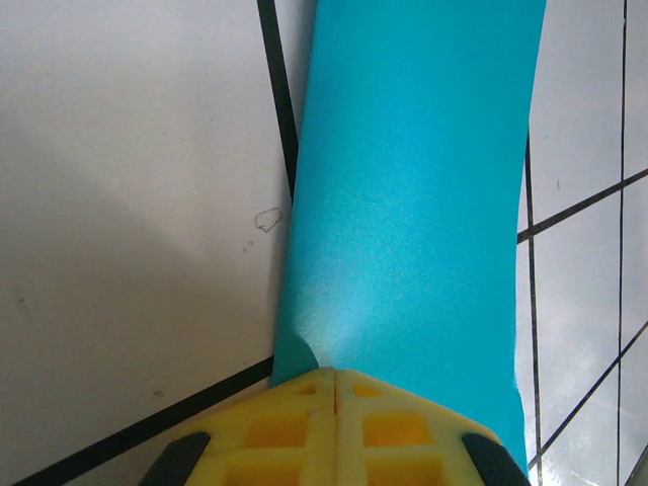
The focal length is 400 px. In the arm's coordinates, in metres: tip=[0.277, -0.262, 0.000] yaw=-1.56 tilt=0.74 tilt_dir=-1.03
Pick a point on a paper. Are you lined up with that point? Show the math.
Paper: pixel (415, 203)
Going straight down, the gripper lands at: (326, 389)
Gap right in the picture ≈ 0.028 m
Gap up in the picture ≈ 0.044 m
Picture right, in the arm's axes = (cos(yaw), sin(yaw)) = (cos(-1.56), sin(-1.56)) = (0.011, -1.000)
Picture up, in the arm's axes = (-sin(yaw), cos(yaw)) = (1.000, 0.011)
Move = gap right * picture right + gap up * picture up = 0.028 * (0.011, -1.000) + 0.044 * (1.000, 0.011) = (0.044, -0.028) m
Target = tip + move = (0.277, -0.262) + (0.044, -0.028) = (0.321, -0.290) m
Length of the move = sqrt(0.044^2 + (-0.028)^2) = 0.052 m
Lined up (within 0.02 m)? 0.052 >= 0.02, so no
